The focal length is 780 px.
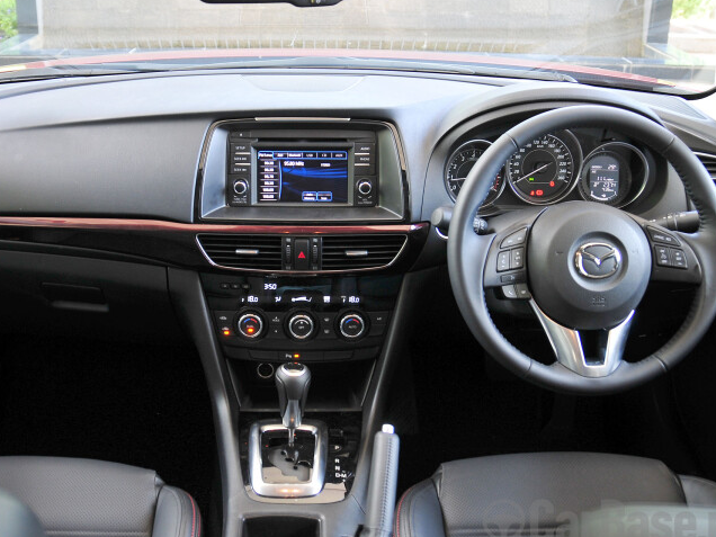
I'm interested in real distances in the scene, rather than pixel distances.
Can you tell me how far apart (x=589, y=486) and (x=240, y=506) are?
908mm

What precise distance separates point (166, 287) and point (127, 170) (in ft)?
1.24

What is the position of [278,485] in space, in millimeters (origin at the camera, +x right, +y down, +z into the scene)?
(-225, 611, 2197)

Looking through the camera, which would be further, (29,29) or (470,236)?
(29,29)

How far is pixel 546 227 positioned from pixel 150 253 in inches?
44.8

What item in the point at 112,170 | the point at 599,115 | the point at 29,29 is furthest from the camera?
the point at 29,29

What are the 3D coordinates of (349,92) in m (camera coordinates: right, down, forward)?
(-0.03, -0.52, 2.29)

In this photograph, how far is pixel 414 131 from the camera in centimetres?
221

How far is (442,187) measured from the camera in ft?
7.30

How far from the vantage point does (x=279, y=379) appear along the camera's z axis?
7.39 feet

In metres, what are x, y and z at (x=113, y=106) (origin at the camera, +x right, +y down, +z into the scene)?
(-0.74, -0.49, 2.27)

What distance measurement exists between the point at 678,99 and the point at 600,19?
5.97 feet

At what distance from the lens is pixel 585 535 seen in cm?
93

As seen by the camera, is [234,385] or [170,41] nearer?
[234,385]

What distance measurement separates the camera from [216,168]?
2.21 m

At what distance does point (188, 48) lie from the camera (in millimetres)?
2746

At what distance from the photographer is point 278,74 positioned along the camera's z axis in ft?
8.15

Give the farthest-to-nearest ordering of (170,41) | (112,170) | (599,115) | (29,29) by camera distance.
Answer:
(29,29) → (170,41) → (112,170) → (599,115)

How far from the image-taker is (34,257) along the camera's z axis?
232cm

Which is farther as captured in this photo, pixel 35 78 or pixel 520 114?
pixel 35 78

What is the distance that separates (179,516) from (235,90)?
4.03 ft

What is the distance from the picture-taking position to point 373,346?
241 centimetres

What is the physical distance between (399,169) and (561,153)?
44 cm
